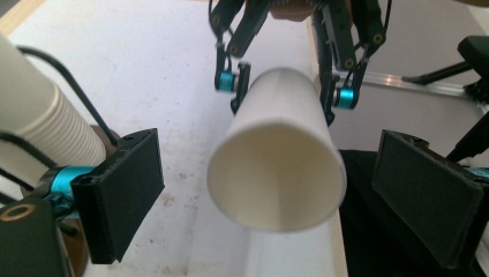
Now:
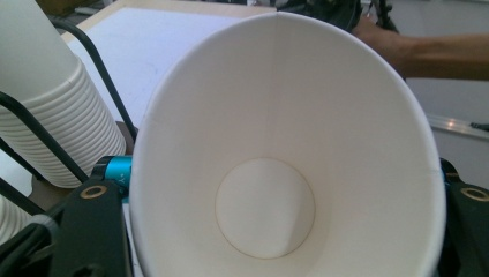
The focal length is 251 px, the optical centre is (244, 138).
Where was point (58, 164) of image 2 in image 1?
hidden
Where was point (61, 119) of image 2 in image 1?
[52, 139]
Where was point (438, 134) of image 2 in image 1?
[378, 89]
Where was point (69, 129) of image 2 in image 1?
[59, 146]
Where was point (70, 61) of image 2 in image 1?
[49, 88]
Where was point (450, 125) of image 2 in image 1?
[388, 80]
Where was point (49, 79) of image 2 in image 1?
[36, 108]
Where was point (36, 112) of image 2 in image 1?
[31, 138]
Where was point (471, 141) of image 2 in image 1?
[402, 93]
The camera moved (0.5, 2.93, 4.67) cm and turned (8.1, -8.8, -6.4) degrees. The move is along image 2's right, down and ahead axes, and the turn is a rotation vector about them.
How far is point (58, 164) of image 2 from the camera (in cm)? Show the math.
Same point in image 1: hidden, so can't triangulate
Depth by eye: about 19.9 cm
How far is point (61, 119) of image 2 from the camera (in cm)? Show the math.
Same point in image 1: (52, 139)
Lens distortion: small
Corrected for the turn = (52, 139) rotated by (-8.1, 8.8, 6.4) degrees = (105, 155)
Parallax in x = 105 - 61 = 44 px
Pixels from centre = 105 - 244 = -139 px
Depth = (focal length * move right - pixels from centre * move ahead) / parallax = (251 * 0.5 - (-139) * 4.67) / 44 = (125.5 - (-649.13)) / 44 = 774.63 / 44 = 17.6 cm
